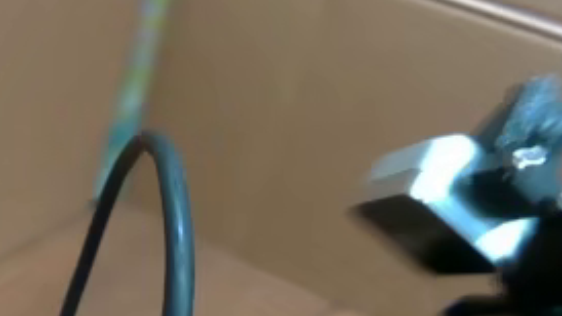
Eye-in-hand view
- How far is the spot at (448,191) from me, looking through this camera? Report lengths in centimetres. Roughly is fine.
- About 20 centimetres.
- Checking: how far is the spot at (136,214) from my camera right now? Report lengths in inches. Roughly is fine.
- About 40 inches.
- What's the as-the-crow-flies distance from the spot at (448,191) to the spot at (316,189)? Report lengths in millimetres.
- About 741 millimetres.
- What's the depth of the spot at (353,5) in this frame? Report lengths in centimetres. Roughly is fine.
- About 86 centimetres.
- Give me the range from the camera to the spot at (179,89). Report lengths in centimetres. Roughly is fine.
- About 97 centimetres.
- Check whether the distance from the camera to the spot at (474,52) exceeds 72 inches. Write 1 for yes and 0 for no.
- 0
